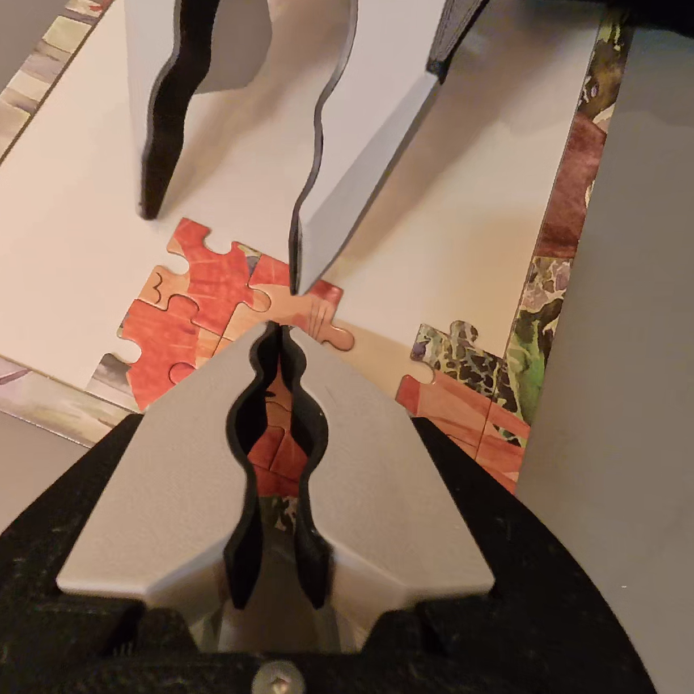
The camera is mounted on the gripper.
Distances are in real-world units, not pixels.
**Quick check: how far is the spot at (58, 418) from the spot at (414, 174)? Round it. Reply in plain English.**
Roughly 16 cm in a straight line.

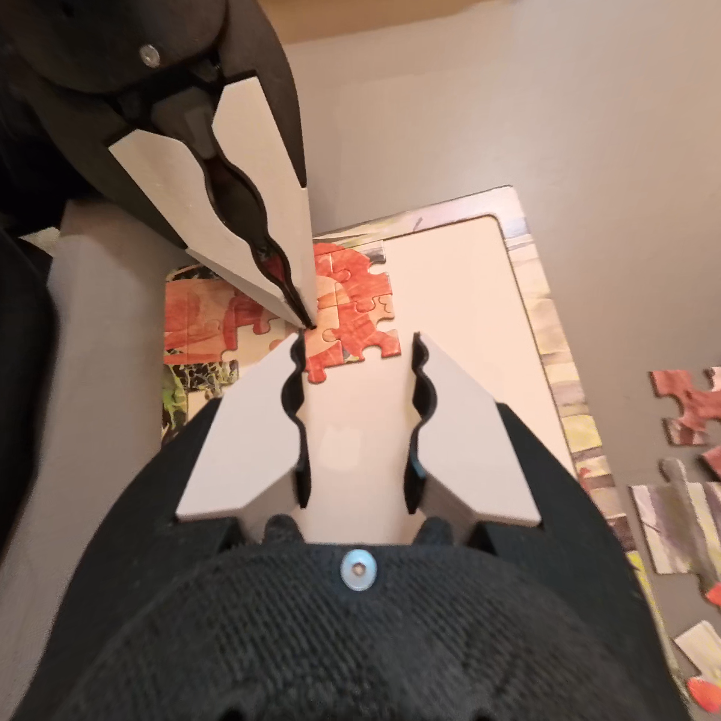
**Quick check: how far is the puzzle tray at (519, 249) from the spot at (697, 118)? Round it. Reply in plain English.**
Roughly 11 cm in a straight line.

